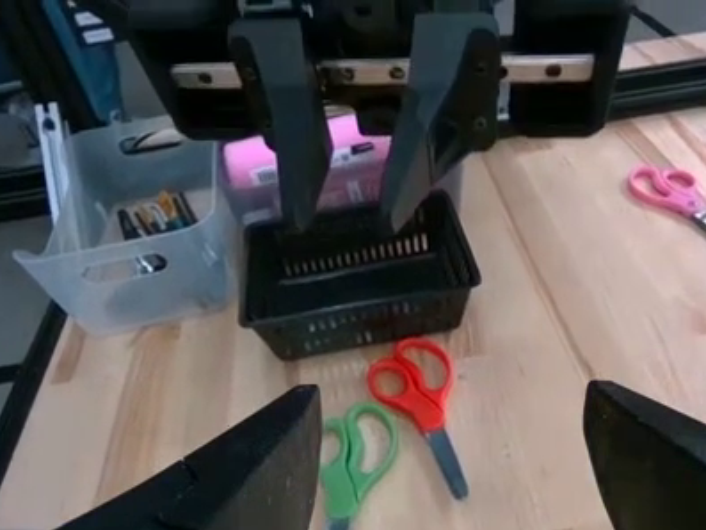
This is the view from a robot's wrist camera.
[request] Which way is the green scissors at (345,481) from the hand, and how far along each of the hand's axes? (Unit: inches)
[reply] Using the gripper's own axes, the move from the fingertips to the green scissors at (345,481) is 1.9 inches to the left, 5.8 inches down and 7.0 inches forward.
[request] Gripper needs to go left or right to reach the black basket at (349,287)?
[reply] Measured against the claw, the black basket at (349,287) lies left.
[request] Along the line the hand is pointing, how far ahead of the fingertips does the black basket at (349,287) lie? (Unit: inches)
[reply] The approach depth from the fingertips to the black basket at (349,287) is about 13.2 inches.
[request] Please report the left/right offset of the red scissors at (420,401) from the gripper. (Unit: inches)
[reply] Lining my fingers up with the red scissors at (420,401) takes a sideways move of 0.2 inches to the left.
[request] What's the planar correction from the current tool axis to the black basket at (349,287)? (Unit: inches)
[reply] The in-plane displacement from the gripper axis to the black basket at (349,287) amounts to 2.3 inches to the left and 3.3 inches down.
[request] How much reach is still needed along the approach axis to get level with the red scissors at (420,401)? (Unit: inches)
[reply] Ignoring sideways offset, the red scissors at (420,401) are ahead of the fingertips along the approach axis by 8.8 inches.
